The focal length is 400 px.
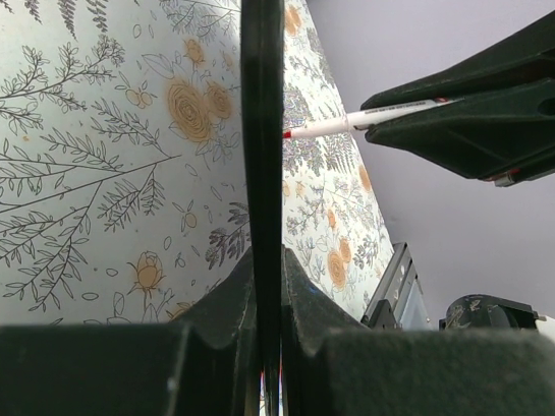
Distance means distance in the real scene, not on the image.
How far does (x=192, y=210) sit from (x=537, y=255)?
55.8 centimetres

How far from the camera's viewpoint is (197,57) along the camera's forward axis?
289 millimetres

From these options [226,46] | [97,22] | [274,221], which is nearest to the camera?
[274,221]

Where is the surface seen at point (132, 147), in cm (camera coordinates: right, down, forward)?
(-7.7, -3.2, 21.2)

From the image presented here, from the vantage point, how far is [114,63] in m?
0.217

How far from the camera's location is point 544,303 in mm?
599

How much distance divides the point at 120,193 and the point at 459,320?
1.024 ft

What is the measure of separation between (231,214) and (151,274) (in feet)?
0.278

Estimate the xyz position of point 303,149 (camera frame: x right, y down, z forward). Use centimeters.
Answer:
(2.7, -6.1, 41.6)

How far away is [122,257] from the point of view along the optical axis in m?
0.188

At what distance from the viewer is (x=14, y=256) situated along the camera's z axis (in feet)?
0.481

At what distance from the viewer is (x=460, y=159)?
0.218m

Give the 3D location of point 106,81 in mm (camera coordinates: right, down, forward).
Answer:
(-90, -67, 209)

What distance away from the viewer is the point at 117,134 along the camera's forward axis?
0.673ft

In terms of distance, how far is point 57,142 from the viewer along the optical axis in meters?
0.175

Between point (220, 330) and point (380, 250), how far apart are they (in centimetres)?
50.3

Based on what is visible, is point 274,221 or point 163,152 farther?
point 163,152

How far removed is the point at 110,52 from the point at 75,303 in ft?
0.449

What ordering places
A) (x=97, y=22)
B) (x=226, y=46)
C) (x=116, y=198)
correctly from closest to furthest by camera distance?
1. (x=116, y=198)
2. (x=97, y=22)
3. (x=226, y=46)

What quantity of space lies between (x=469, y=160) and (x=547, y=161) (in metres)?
0.038

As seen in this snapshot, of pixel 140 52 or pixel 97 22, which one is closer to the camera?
pixel 97 22

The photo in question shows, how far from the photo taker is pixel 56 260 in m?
0.160

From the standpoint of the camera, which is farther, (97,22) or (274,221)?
(97,22)
